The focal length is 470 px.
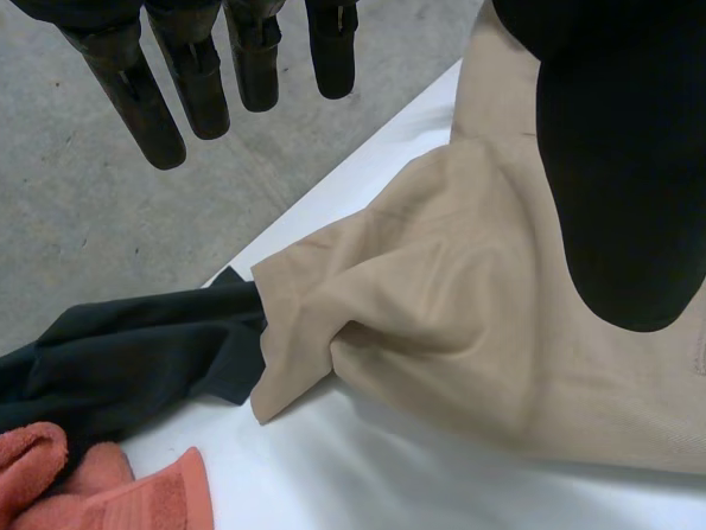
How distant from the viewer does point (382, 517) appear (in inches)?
8.78

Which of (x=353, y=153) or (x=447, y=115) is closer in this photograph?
(x=447, y=115)

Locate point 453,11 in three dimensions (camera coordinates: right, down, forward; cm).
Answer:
(18.4, -46.3, 84.8)

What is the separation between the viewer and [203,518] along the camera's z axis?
0.28 m

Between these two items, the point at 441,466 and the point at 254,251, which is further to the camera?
the point at 254,251

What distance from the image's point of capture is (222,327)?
14.44 inches

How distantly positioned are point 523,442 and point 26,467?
34.6 cm

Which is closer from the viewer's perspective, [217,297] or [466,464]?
[466,464]

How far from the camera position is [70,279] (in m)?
0.61

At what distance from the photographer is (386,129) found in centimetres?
77.2

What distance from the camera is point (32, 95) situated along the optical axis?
0.56 meters

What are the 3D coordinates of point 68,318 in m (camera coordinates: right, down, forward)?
(-0.223, 0.042, 0.359)

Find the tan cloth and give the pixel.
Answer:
(440, 300)

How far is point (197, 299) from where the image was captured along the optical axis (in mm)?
372

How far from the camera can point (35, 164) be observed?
1.885 feet

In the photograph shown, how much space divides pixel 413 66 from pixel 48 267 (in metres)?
0.66

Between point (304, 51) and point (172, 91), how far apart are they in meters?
0.21

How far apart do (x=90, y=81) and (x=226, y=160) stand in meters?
0.20
